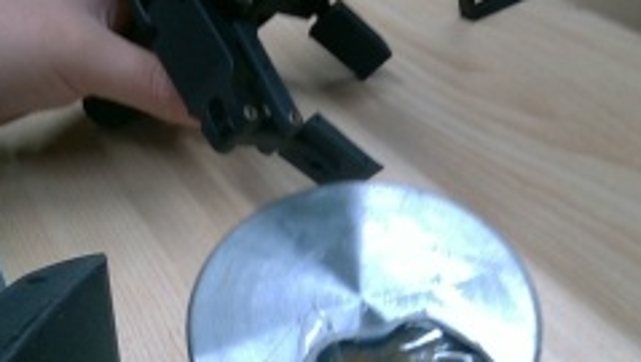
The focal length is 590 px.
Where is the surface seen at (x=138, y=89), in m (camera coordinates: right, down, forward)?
(-0.074, -0.036, 0.243)

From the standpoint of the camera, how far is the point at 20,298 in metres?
0.075

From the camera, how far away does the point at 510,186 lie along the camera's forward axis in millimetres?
259

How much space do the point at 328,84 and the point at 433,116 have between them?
64 mm

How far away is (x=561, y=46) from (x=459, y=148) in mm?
108

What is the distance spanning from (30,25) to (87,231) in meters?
0.087

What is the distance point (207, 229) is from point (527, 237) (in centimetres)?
13.4

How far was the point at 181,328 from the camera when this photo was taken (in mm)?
216

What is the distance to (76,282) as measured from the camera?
7.8 centimetres

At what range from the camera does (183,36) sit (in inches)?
8.59

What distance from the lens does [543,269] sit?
22.3 centimetres

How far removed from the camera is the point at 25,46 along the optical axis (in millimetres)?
241

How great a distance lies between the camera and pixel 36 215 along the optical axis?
26.8 centimetres

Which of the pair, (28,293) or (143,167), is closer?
(28,293)

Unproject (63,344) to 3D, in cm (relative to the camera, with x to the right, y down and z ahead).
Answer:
(-3.3, 2.1, 7.4)

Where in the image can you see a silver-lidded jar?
(366,355)

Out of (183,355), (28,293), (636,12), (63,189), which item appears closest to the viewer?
(28,293)

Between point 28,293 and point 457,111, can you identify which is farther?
point 457,111
